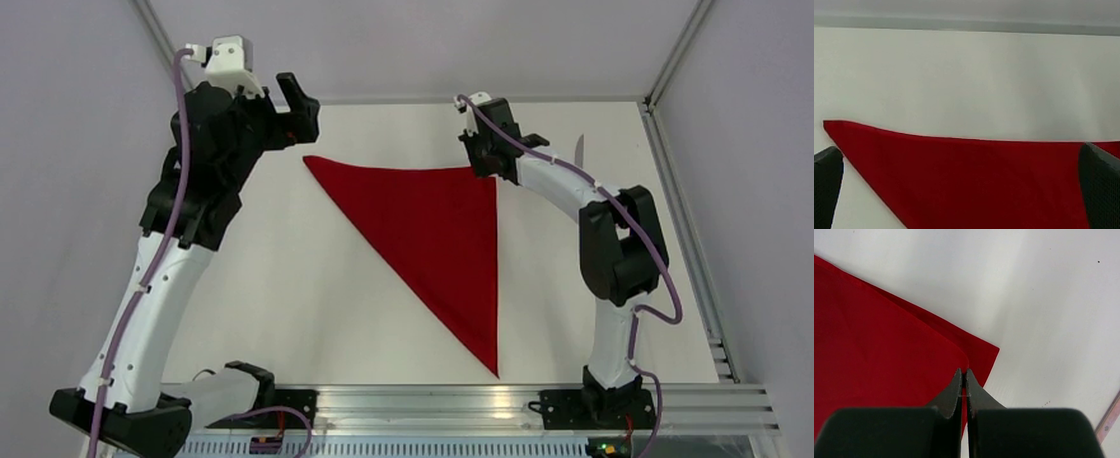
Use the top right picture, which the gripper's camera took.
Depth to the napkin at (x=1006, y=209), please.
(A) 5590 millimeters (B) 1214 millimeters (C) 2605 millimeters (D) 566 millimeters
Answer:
(D)
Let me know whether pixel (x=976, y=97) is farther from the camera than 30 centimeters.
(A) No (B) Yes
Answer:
(B)
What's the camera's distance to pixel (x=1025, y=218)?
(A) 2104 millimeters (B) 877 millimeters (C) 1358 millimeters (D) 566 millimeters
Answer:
(D)
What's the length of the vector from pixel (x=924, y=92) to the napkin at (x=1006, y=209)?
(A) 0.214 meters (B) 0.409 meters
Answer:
(A)
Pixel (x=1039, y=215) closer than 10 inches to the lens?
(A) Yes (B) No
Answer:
(B)
